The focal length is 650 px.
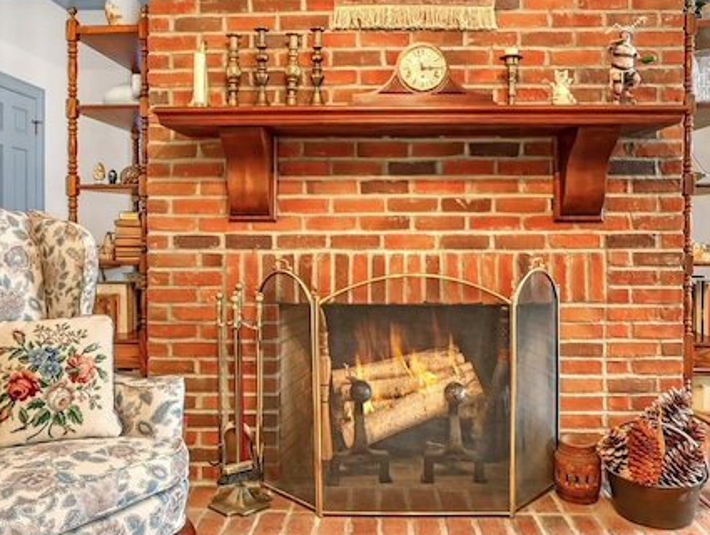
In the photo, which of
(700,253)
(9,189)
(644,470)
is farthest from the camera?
(9,189)

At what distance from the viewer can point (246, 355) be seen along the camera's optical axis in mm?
2377

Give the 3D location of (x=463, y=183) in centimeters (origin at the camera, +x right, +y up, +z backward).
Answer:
(39, 30, -233)

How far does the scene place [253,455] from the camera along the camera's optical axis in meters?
2.29

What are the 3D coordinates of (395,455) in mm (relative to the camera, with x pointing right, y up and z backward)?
(132, -616, -2175)

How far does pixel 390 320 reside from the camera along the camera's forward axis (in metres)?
2.16

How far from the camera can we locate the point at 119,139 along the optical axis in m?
5.19

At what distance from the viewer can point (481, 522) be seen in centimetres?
209

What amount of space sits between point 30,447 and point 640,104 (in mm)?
2104

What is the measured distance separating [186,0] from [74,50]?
0.59 meters

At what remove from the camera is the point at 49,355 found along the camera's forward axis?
1762mm

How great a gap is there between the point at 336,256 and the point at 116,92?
3.93ft

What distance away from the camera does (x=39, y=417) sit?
1.71m

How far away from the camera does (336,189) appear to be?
2.34m

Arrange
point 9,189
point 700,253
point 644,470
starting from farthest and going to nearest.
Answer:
point 9,189 → point 700,253 → point 644,470

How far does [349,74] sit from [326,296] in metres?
0.80

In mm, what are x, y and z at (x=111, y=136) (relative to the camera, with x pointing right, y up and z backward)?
(-1942, 1047, -5155)

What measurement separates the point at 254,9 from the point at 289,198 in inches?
27.4

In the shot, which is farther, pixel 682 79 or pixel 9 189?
pixel 9 189

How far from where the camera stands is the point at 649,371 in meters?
2.34

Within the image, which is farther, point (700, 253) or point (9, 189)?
point (9, 189)

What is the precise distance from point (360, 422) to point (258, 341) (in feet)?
1.53

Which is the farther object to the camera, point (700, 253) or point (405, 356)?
point (700, 253)
